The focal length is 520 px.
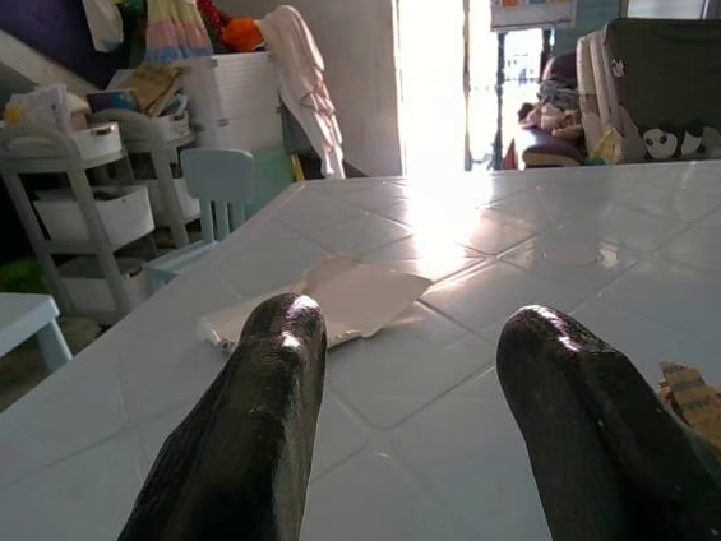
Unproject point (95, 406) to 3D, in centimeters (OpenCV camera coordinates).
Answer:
(-17.0, 8.7, 33.6)

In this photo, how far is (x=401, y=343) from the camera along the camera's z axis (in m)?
0.36

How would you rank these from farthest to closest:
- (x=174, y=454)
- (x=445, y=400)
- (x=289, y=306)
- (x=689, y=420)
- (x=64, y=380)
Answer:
(x=64, y=380) → (x=445, y=400) → (x=689, y=420) → (x=289, y=306) → (x=174, y=454)

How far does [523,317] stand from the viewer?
94 mm

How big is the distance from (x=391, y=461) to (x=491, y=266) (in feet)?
0.86

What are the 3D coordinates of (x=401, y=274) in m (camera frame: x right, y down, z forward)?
(0.036, 0.004, 0.453)

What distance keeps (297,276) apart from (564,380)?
1.445ft

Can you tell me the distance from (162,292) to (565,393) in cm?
48.5

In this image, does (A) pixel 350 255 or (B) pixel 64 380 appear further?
(A) pixel 350 255

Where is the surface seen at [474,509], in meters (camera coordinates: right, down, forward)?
(0.050, 0.105, 0.223)

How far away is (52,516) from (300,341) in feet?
0.81

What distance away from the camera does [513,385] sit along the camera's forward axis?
94mm

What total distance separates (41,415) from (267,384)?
33.5 centimetres

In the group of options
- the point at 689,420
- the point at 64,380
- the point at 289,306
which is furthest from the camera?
the point at 64,380

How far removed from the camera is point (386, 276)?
45.5 cm

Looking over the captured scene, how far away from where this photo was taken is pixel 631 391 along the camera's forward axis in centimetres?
7.0

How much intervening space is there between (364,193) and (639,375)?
72.2cm

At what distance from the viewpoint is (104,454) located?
0.29 metres

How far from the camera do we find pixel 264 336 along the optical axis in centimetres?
7.8

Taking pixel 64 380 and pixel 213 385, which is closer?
pixel 213 385

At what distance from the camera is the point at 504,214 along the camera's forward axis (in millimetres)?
615

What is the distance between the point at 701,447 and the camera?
0.223 feet
